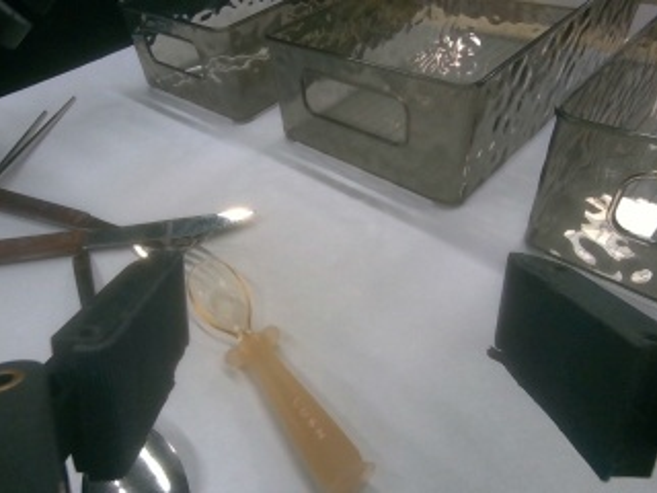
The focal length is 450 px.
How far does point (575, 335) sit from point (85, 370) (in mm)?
80

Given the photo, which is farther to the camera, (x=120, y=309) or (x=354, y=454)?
(x=354, y=454)

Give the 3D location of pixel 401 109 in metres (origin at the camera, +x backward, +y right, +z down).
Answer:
(-0.248, 0.040, -0.075)

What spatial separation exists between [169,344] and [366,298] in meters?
0.149

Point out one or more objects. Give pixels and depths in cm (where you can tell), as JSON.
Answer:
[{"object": "handle", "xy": [294, 409], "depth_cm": 17.9}, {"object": "spoon", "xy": [144, 467]}]

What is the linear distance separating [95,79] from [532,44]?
427 mm

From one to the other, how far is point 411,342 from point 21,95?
0.483 m

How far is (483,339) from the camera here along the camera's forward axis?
0.205 m

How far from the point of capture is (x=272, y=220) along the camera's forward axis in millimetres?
275

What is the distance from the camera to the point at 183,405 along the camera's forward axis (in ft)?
0.626

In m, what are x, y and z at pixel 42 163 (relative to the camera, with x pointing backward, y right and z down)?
(-0.349, -0.234, -0.068)

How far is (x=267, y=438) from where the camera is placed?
17.9 centimetres

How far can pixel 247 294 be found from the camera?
234mm

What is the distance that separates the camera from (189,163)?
33.1 centimetres

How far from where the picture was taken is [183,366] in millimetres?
205

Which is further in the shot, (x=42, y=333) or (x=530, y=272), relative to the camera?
(x=42, y=333)

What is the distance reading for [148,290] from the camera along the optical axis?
0.078 meters

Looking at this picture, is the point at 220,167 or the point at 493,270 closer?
the point at 493,270
